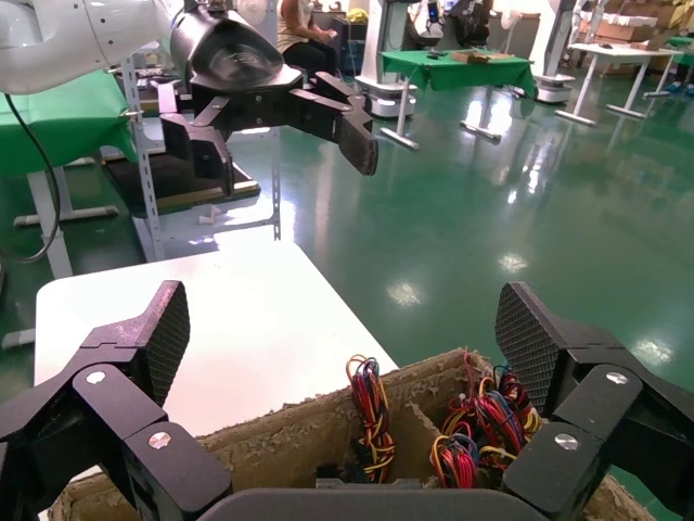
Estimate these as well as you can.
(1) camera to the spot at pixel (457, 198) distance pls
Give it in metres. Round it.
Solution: Approximately 2.91 m.
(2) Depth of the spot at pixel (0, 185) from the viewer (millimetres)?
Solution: Approximately 2607 mm.
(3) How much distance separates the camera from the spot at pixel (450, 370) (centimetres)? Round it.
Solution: Approximately 48 cm.
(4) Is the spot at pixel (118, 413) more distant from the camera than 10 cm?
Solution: No.
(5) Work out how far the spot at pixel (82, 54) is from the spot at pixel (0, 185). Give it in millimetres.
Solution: Approximately 2748 mm.
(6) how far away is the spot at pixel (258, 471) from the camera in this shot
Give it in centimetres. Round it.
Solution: Approximately 41 cm.
